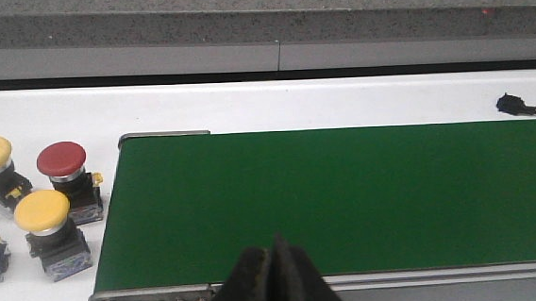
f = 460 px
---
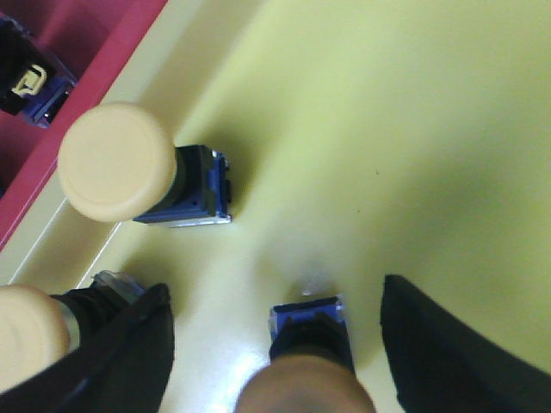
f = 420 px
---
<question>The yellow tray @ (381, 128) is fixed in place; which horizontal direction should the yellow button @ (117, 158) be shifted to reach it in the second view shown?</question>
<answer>right</answer>
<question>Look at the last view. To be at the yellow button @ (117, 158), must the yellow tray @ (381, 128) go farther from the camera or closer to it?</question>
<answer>closer</answer>
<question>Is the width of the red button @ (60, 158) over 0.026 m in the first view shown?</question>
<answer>yep</answer>
